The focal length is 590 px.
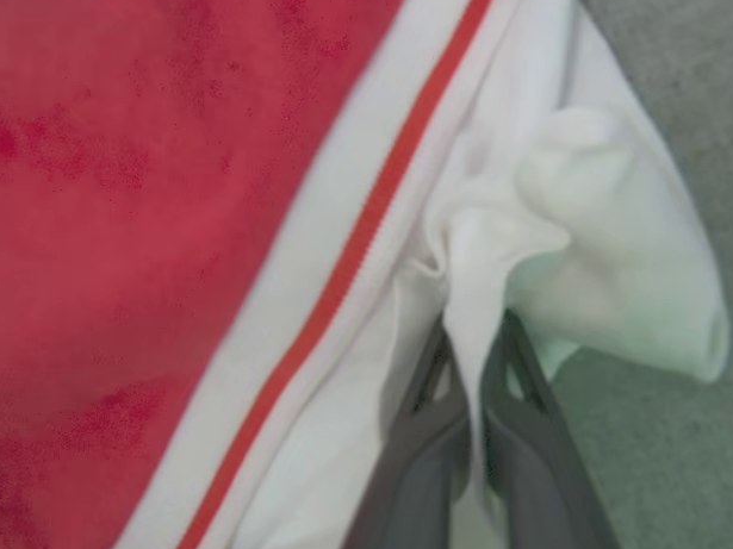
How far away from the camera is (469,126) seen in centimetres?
10.3

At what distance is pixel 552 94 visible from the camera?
95 mm

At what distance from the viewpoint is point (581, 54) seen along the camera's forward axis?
9.5 cm

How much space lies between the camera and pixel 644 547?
0.329 feet
